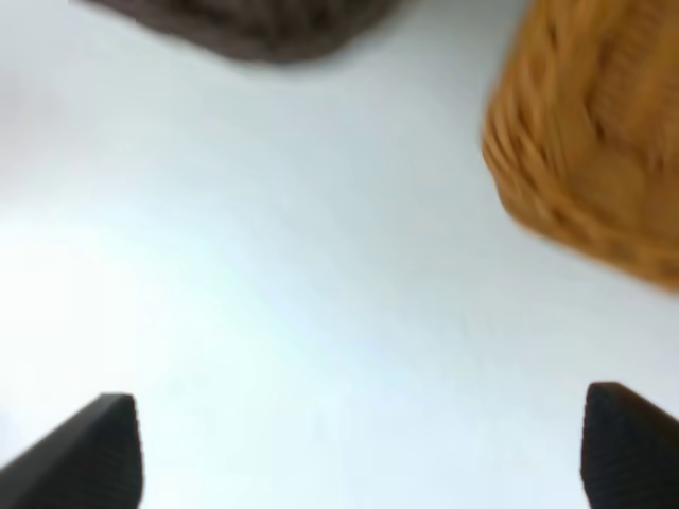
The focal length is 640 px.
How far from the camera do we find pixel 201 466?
27.5cm

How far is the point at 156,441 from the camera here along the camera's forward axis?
275 mm

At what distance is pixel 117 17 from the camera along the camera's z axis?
247mm

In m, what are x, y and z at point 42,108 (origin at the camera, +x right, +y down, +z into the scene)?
(-0.119, -0.060, 0.259)

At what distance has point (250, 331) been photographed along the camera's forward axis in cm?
26.6

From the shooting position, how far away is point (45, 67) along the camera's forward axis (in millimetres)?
257

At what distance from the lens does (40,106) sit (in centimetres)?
25.9

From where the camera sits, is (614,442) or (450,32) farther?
(450,32)

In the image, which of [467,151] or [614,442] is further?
[467,151]

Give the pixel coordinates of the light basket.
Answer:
[594, 139]

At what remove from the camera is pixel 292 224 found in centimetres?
25.9

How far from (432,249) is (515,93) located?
0.087 m

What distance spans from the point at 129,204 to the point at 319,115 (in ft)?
0.281

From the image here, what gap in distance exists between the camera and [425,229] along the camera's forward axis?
0.257 meters

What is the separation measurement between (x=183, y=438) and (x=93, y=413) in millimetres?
176

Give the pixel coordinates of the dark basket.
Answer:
(254, 27)

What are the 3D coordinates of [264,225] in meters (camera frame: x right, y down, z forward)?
(-0.030, -0.014, 0.260)

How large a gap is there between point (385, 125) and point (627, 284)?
0.115m
